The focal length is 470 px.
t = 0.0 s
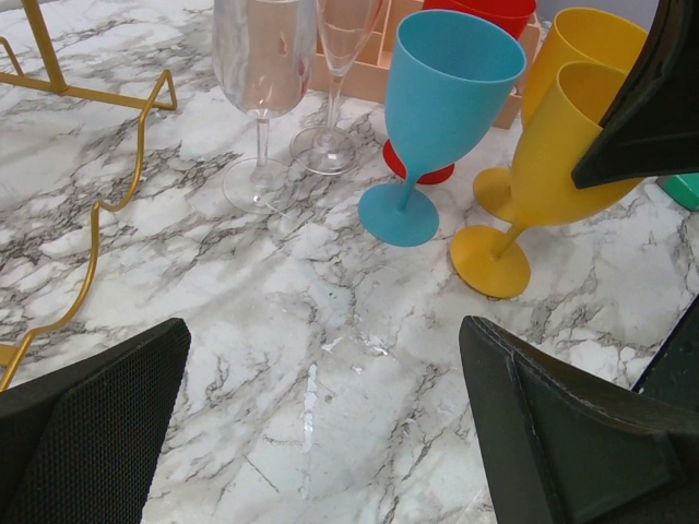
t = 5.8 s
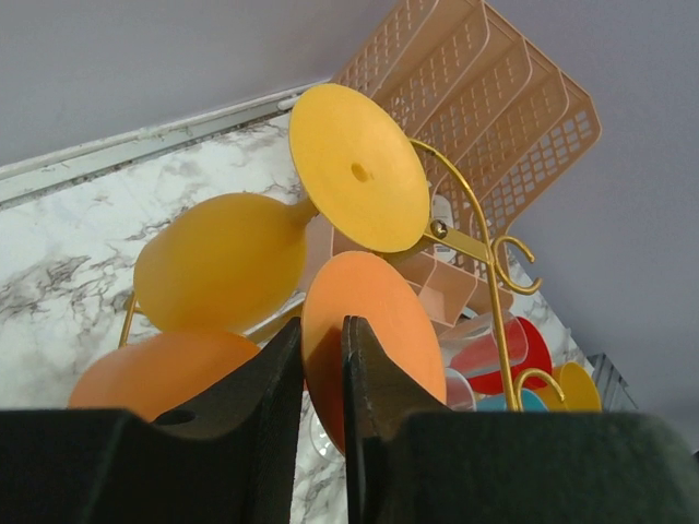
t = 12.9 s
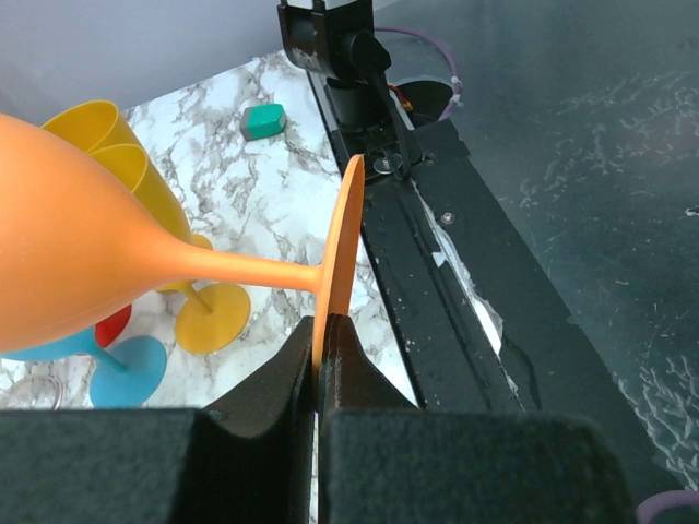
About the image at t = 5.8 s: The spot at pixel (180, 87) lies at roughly 0.53 m from the camera.
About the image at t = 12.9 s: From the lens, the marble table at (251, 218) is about 0.50 m away.
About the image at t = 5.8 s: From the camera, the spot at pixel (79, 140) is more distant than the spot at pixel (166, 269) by 0.23 m.
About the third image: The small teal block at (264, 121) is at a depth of 0.57 m.
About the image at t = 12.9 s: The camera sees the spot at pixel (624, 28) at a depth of 0.53 m.
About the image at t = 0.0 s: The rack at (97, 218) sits 0.33 m from the camera.
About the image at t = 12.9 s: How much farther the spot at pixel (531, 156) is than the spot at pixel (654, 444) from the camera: 0.17 m.
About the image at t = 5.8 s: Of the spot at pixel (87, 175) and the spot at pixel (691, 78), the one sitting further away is the spot at pixel (691, 78).
